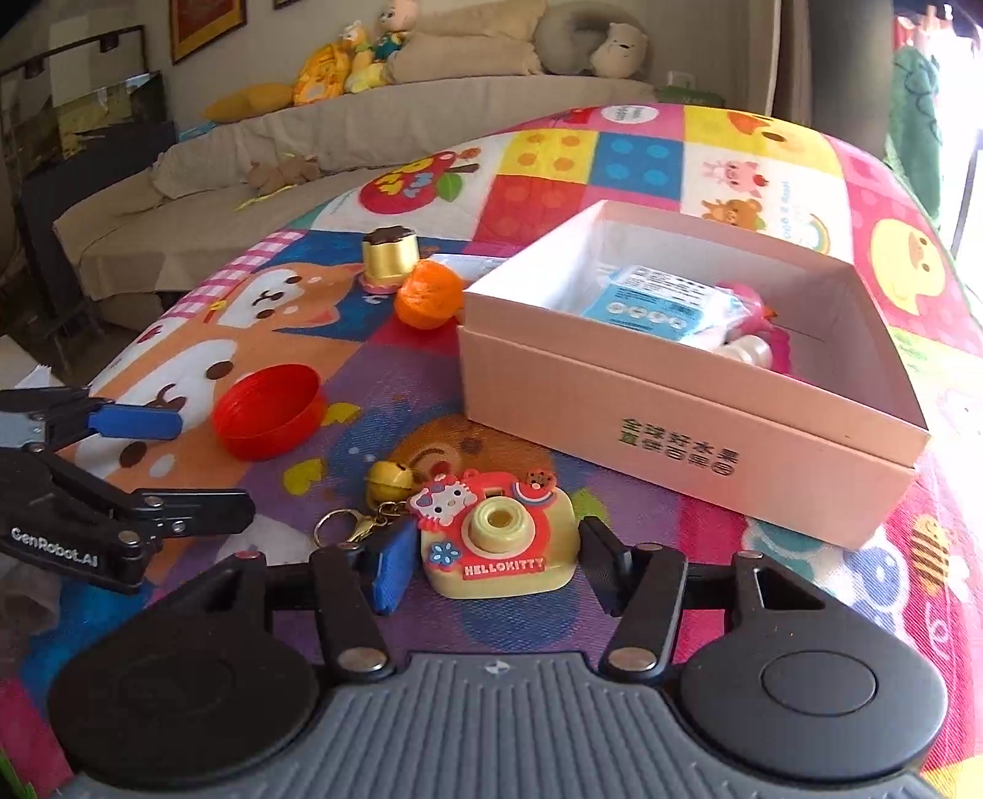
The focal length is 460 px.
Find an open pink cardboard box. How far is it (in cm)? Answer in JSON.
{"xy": [688, 430], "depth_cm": 16.1}
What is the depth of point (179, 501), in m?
0.134
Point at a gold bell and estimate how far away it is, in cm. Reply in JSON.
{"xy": [388, 480], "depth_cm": 18.6}
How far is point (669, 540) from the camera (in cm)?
16.6
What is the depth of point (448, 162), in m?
0.465
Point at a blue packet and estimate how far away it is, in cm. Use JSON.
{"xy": [660, 298], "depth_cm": 21.8}
